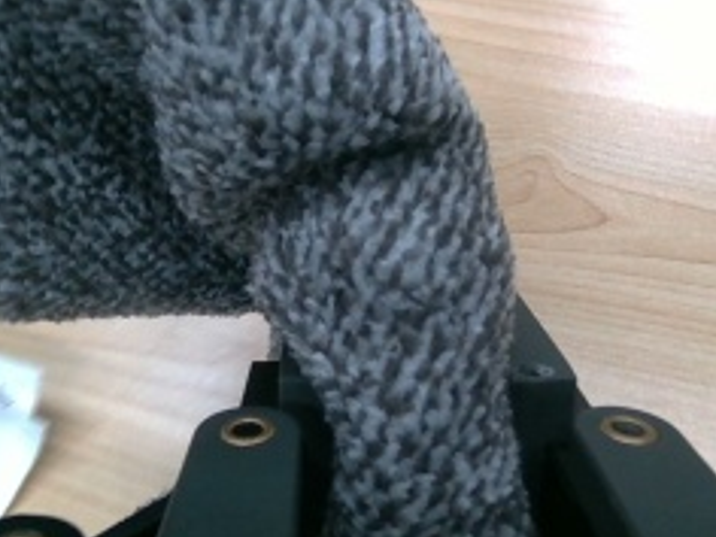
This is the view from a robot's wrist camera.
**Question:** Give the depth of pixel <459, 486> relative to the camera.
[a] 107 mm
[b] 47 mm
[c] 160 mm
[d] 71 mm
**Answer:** d

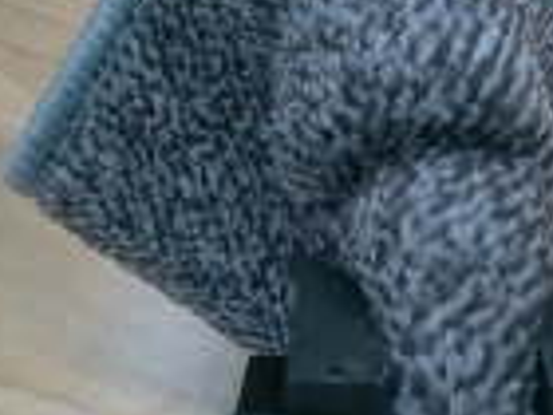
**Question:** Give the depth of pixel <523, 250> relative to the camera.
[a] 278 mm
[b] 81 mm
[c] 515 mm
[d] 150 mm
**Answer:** b

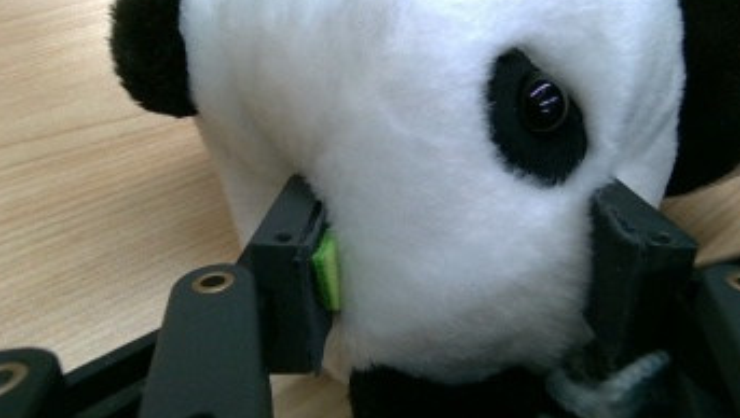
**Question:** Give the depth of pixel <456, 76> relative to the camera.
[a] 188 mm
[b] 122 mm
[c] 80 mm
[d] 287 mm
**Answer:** c

